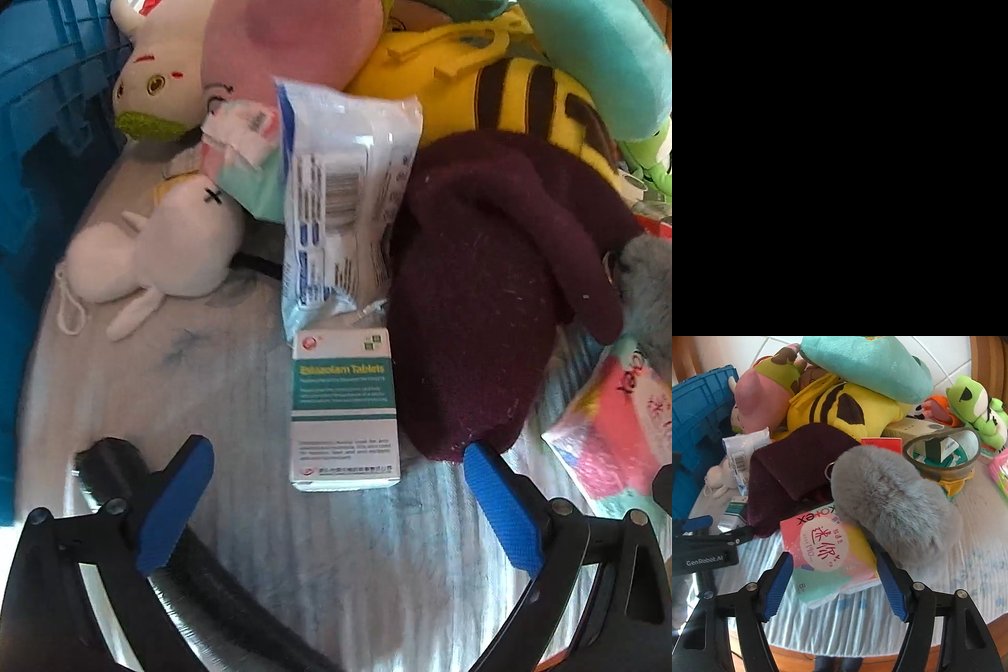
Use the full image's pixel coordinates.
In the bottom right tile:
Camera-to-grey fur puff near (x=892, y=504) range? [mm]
103 mm
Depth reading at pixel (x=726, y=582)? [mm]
157 mm
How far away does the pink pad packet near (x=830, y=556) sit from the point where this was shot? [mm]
125 mm
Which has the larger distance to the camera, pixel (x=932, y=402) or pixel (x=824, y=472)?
pixel (x=932, y=402)
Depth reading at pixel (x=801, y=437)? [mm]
179 mm
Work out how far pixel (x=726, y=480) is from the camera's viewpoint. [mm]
259 mm
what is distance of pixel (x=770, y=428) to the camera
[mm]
273 mm
